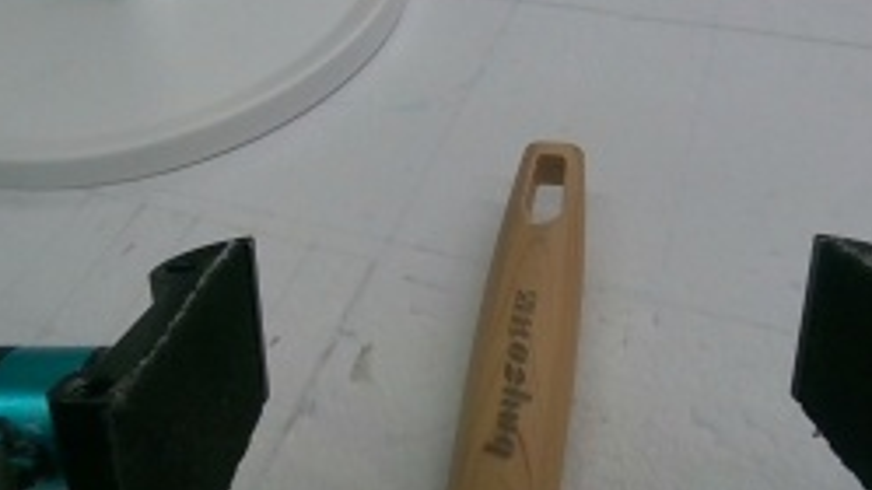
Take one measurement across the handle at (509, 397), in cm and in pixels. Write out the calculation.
Physical size ≈ 2.1 cm
Edges: (468, 391), (569, 406)
Size in pixels = √((569 − 468)² + (406 − 391)²) = 102 px
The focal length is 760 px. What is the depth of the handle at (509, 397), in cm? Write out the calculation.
Depth = focal length × physical size ÷ size in pixels = 760 × 2.1 ÷ 102 = 15.6 cm
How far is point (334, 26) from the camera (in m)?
0.264
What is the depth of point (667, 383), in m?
0.180
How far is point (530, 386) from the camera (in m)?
0.158
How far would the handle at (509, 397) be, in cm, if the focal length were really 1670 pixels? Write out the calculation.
Depth = focal length × physical size ÷ size in pixels = 1670 × 2.1 ÷ 102 = 34.4 cm
